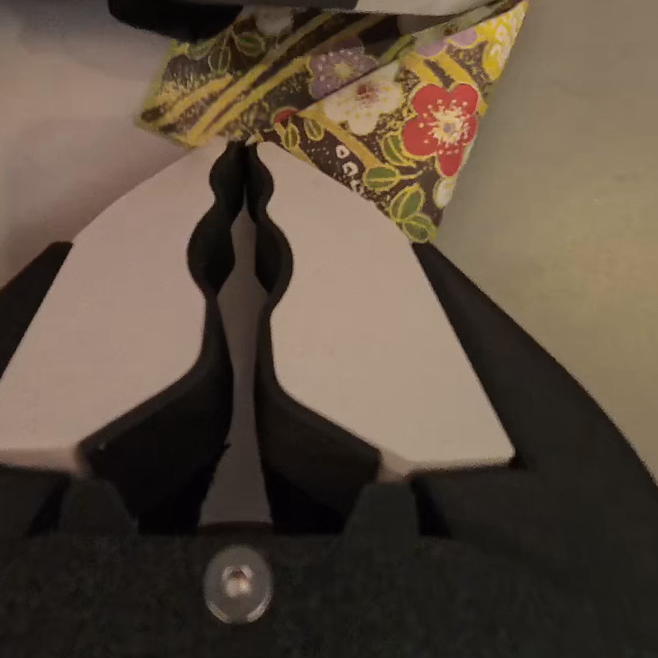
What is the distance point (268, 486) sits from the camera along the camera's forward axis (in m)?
0.160

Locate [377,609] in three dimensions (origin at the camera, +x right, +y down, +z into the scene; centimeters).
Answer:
(0.3, 2.2, 5.6)

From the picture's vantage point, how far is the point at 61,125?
14.3 centimetres

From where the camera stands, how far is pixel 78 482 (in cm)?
6.3

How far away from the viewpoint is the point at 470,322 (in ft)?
0.283

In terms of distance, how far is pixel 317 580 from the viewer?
0.057 meters

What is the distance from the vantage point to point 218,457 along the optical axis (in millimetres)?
156

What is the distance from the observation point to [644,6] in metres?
0.135

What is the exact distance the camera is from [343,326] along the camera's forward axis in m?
0.082

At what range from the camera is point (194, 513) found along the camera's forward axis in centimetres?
16.2
